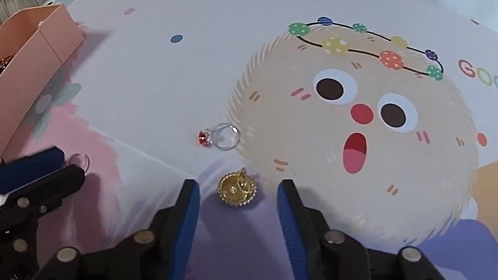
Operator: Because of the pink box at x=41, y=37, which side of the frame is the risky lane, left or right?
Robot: Left
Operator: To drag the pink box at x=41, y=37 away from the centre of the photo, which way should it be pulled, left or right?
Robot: Left
